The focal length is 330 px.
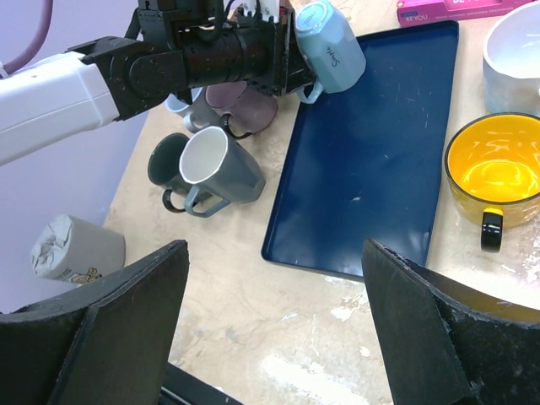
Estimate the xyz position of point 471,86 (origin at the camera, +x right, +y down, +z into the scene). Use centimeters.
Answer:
(24.0, -14.9, 40.5)

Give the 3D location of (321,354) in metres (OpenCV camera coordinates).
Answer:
(0.052, 0.171, 0.385)

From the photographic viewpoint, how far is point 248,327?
44.3 centimetres

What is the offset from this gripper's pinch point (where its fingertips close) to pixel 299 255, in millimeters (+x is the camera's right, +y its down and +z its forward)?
(32, 45, 291)

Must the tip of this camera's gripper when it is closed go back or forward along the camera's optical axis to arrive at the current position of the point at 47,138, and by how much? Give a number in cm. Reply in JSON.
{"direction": "forward", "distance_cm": 12.4}

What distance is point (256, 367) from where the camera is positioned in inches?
16.47

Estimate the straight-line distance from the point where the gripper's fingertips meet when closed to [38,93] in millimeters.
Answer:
238

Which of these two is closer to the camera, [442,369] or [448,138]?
[442,369]

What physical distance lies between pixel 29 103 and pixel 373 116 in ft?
1.272

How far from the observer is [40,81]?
10.05 inches

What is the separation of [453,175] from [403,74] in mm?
205

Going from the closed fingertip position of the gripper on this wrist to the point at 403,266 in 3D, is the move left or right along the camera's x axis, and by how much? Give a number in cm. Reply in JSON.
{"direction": "right", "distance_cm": 4.2}

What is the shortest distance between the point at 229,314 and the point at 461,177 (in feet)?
1.112

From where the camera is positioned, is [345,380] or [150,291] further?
[345,380]

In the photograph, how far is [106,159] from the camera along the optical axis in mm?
713

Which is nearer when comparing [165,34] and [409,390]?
[409,390]

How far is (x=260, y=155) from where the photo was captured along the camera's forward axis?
0.539m

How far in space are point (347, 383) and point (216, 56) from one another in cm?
37.7

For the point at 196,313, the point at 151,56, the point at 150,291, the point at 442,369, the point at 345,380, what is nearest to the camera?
the point at 442,369

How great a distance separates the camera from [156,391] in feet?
0.364

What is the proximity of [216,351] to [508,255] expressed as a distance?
1.216ft

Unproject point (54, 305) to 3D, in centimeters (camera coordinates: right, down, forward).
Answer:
(-5.2, 2.3, 7.7)

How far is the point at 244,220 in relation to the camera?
1.674 ft

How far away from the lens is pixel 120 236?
0.635 m

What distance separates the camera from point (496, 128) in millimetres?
306

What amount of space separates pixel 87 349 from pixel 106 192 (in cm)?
73.0

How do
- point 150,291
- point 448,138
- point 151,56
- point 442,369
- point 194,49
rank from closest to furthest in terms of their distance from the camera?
point 442,369, point 150,291, point 151,56, point 194,49, point 448,138
